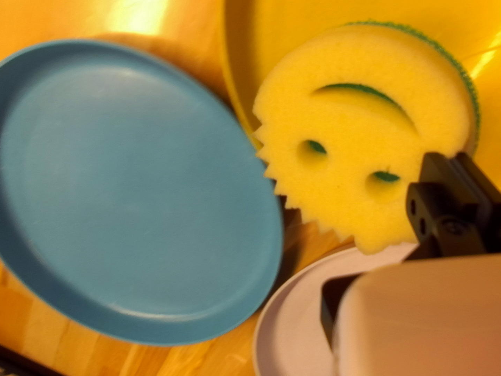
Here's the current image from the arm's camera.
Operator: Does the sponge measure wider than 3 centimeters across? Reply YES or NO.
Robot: YES
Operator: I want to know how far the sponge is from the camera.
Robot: I'd say 15.0 centimeters.
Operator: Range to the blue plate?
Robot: I'd estimate 29.3 centimeters.
